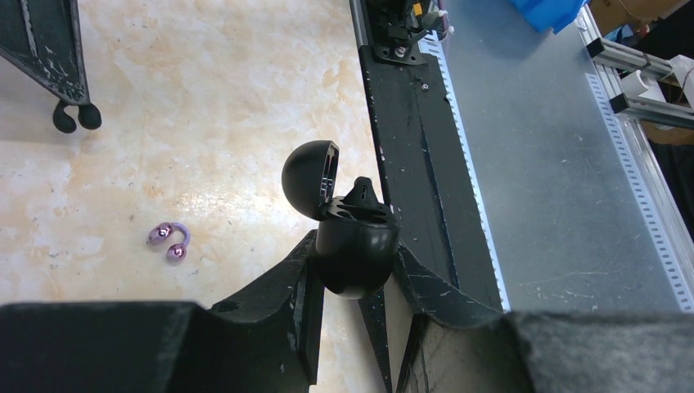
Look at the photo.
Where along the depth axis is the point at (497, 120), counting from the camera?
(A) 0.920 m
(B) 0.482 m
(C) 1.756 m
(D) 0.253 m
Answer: (B) 0.482 m
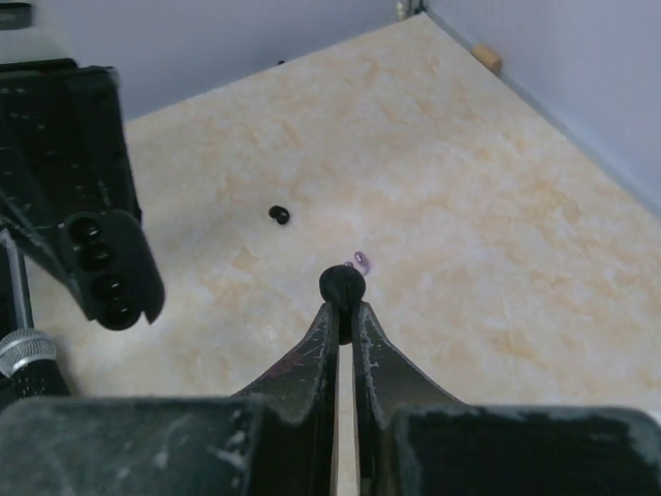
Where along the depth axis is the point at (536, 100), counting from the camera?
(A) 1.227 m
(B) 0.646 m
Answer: (B) 0.646 m
